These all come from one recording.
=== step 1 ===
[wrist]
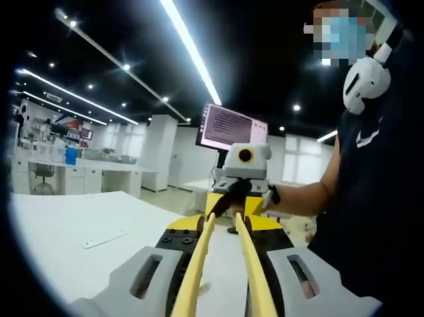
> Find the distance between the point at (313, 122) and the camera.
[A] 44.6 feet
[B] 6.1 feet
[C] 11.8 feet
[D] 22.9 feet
[C] 11.8 feet
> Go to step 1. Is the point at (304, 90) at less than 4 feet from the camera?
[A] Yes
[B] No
[B] No
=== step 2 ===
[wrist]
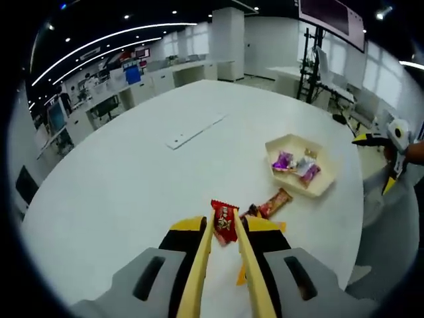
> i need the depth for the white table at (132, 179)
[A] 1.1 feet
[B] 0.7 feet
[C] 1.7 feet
[A] 1.1 feet
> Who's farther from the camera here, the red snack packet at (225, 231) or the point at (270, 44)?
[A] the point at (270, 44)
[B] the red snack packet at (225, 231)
[A] the point at (270, 44)
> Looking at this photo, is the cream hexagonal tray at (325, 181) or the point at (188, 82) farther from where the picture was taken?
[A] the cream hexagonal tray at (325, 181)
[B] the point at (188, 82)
[B] the point at (188, 82)
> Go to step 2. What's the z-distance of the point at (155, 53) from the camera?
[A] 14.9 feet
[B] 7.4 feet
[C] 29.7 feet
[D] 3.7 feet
[A] 14.9 feet
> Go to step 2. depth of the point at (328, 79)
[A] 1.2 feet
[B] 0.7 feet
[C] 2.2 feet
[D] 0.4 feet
[C] 2.2 feet
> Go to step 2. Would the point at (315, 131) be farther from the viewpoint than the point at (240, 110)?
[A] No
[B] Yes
[A] No
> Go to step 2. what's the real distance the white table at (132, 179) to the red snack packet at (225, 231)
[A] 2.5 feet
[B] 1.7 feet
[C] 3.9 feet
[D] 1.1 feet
[D] 1.1 feet
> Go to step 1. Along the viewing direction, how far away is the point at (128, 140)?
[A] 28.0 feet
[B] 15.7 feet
[B] 15.7 feet
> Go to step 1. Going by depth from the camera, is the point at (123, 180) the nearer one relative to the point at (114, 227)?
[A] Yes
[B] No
[B] No
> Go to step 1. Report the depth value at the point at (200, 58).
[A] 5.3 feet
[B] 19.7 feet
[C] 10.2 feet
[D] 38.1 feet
[A] 5.3 feet
